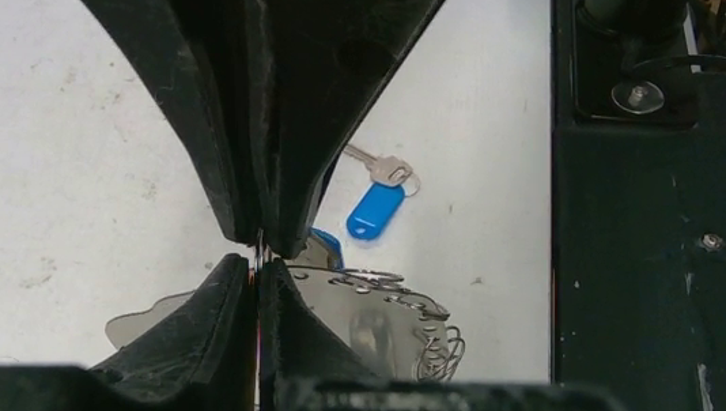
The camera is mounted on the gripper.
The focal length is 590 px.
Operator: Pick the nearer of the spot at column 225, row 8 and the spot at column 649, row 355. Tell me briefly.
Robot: The spot at column 225, row 8, I think.
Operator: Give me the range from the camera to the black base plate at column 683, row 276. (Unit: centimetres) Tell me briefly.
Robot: I'd say 33.7 cm.
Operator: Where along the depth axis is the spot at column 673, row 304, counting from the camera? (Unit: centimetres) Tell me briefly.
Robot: Close to 32.8 cm.
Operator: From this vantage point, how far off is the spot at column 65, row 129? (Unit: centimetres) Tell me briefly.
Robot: It's 42.2 cm away.
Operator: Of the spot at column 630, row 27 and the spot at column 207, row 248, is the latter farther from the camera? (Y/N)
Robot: N.
